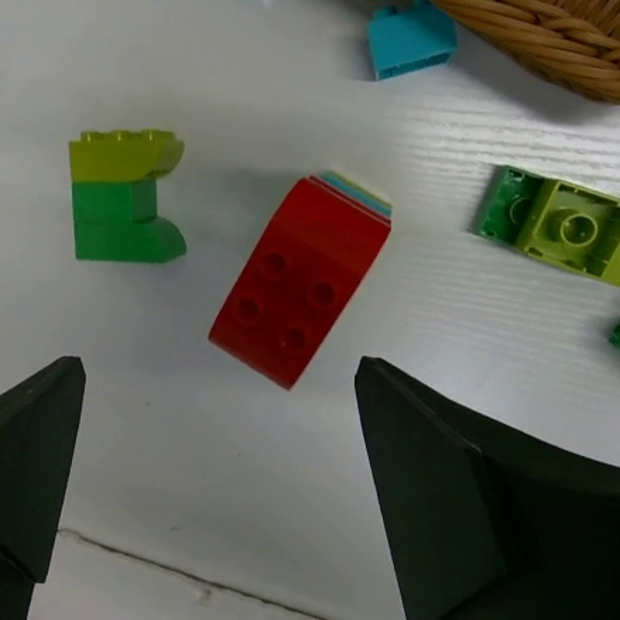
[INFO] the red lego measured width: 3.0 cm.
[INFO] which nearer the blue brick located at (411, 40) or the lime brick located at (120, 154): The blue brick.
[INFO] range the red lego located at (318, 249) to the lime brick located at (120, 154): 13.4 cm.
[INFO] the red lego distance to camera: 15.7 cm.
